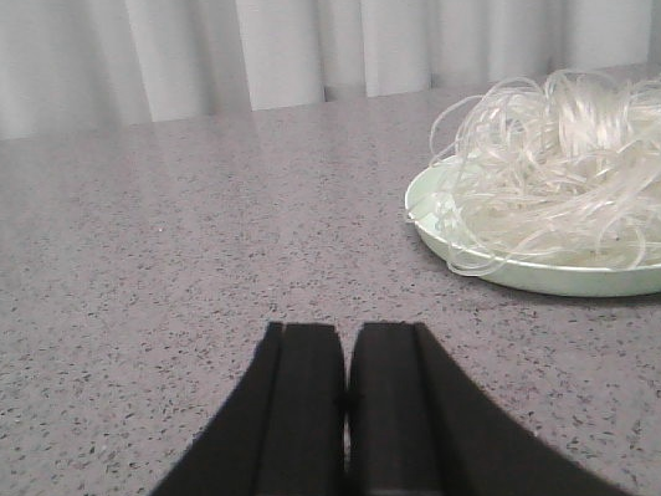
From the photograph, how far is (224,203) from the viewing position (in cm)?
43.6

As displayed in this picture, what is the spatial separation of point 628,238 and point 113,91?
62.3 cm

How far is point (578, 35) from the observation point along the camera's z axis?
67.4 centimetres

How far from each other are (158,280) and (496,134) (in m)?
0.199

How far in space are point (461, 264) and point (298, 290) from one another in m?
0.082

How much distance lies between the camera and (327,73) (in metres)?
0.708

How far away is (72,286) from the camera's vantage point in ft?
1.144

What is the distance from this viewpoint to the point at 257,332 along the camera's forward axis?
28.1 cm

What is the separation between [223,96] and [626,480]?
62.2 cm

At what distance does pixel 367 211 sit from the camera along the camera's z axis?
0.389 m

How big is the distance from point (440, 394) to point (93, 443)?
0.183 meters

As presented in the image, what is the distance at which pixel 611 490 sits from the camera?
66 millimetres

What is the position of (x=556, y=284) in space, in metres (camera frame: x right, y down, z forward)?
(0.099, 0.016, 0.265)

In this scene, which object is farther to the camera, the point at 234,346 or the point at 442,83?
the point at 442,83

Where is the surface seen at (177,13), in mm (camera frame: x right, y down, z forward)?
(-164, -251, 651)

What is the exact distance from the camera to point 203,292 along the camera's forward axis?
1.053 feet

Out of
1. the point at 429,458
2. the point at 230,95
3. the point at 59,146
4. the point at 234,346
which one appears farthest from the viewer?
the point at 230,95

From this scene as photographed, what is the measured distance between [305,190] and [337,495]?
371 mm

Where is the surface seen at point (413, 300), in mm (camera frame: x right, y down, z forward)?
(39, 25, 288)

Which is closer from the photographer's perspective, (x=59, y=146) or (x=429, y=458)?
(x=429, y=458)

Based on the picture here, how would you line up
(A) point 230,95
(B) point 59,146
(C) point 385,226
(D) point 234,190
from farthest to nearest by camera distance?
(A) point 230,95
(B) point 59,146
(D) point 234,190
(C) point 385,226

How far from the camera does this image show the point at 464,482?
7.0 centimetres

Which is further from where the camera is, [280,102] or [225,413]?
[280,102]
